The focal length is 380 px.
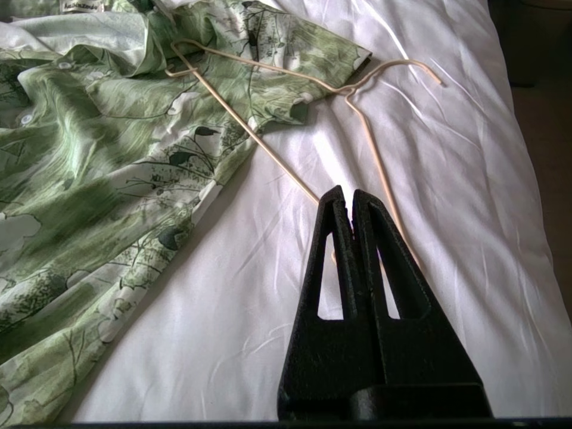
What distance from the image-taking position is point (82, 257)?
32.2cm

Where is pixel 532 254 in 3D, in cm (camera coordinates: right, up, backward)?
(21.6, -3.5, -31.5)

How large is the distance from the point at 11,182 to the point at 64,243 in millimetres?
99

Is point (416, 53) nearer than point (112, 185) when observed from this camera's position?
No

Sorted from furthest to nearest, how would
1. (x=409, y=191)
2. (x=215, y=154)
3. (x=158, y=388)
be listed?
1. (x=215, y=154)
2. (x=409, y=191)
3. (x=158, y=388)

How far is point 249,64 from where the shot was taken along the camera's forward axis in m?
0.452

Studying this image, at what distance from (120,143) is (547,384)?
428mm

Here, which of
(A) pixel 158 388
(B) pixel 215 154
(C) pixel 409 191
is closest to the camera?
(A) pixel 158 388

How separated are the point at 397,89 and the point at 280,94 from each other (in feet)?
0.410

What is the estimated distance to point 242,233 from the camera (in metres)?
0.329

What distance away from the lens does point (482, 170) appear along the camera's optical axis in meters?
0.344

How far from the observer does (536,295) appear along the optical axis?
0.962 feet

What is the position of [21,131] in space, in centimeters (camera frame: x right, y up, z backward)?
(-26.0, 8.2, -39.9)

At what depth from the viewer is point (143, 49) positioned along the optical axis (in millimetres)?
489

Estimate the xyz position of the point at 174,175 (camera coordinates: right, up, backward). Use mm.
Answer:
(-103, 37, -368)

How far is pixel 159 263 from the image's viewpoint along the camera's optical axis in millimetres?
308

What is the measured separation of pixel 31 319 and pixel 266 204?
19.5 cm

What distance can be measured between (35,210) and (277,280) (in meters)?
0.204

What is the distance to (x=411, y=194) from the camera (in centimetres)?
32.7

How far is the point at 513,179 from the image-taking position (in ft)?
1.123

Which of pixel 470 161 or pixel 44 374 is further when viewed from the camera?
pixel 470 161

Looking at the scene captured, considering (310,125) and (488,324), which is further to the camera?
(310,125)

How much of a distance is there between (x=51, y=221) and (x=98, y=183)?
0.047 metres
